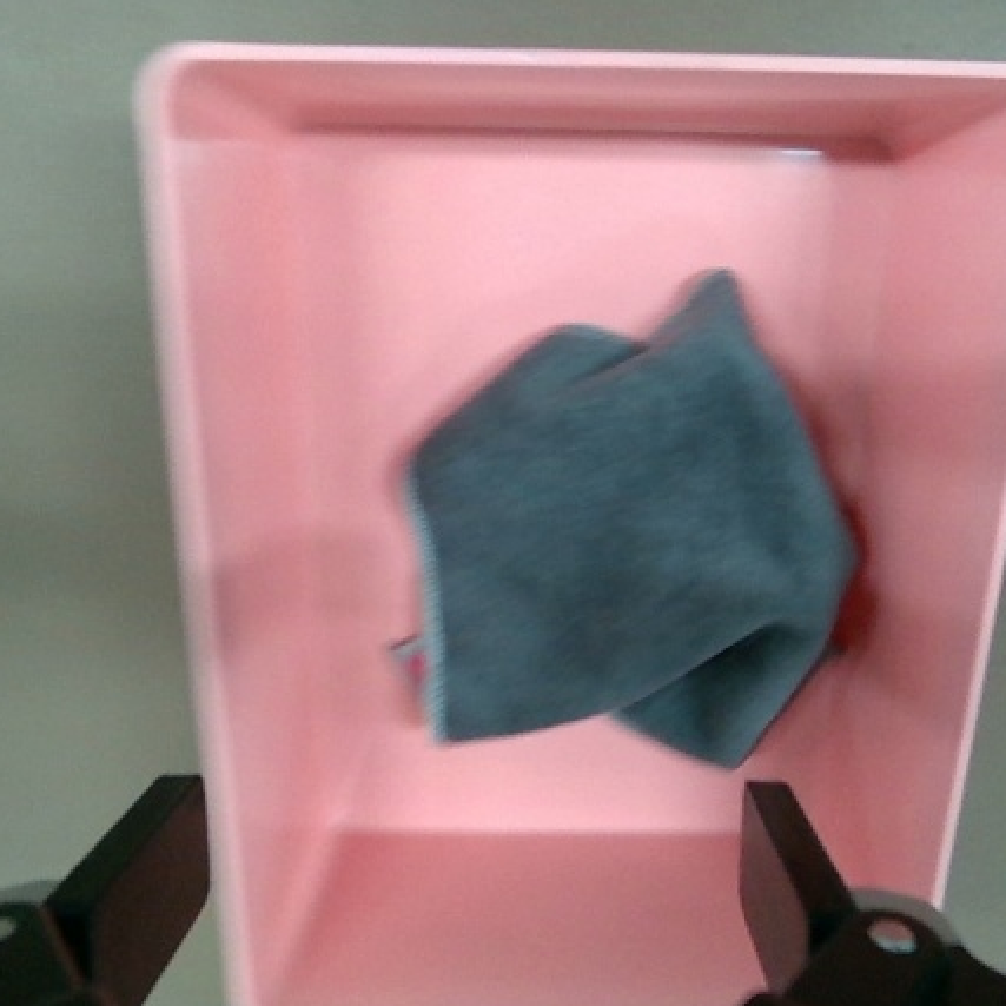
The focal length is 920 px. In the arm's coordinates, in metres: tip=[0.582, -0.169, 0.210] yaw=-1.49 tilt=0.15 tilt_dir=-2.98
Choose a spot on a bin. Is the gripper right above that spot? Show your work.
Bin: at (253, 371)
Going straight down, the gripper lands at: (503, 493)
Gap right in the picture ~ -0.081 m
Gap up in the picture ~ 0.055 m
Picture right, in the arm's axes = (cos(yaw), sin(yaw)) = (cos(-1.49), sin(-1.49)) = (0.081, -0.997)
Picture up, in the arm's axes = (-sin(yaw), cos(yaw)) = (0.997, 0.081)
Move = gap right * picture right + gap up * picture up = -0.081 * (0.081, -0.997) + 0.055 * (0.997, 0.081) = (0.048, 0.085) m
Goal = tip + move = (0.582, -0.169) + (0.048, 0.085) = (0.630, -0.084) m
Distance to move = sqrt(0.048**2 + 0.085**2) = 0.098 m
Lined up (within 0.02 m)? 0.098 >= 0.02, so no
